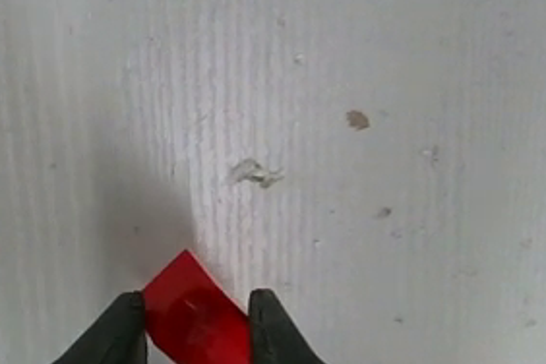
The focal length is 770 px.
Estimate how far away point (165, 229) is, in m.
0.172
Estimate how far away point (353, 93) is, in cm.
17.5
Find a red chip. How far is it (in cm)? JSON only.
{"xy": [194, 322], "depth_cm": 13.9}
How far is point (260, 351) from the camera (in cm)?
11.1
